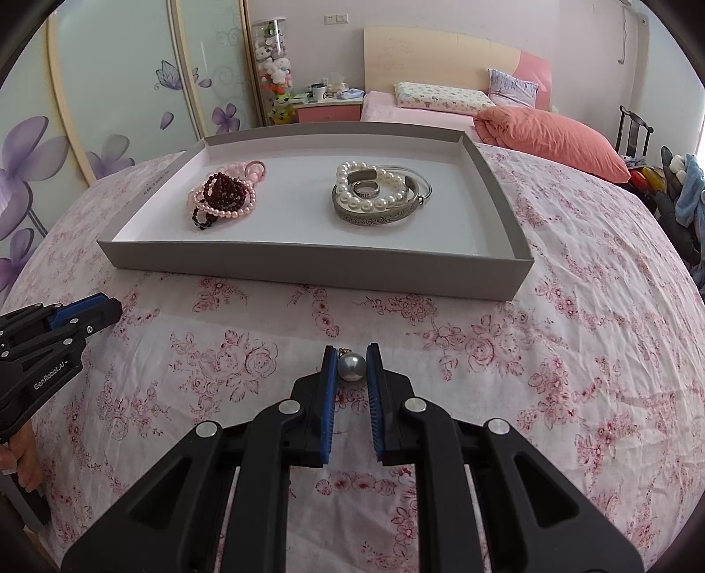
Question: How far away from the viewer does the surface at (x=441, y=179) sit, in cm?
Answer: 23.1 cm.

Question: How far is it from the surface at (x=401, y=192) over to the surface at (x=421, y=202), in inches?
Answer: 0.7 in.

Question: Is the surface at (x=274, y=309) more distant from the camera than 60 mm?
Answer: Yep.

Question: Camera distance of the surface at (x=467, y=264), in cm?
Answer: 12.4 cm.

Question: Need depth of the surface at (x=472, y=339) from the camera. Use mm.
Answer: 131 mm.

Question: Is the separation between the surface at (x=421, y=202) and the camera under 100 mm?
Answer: Nope.

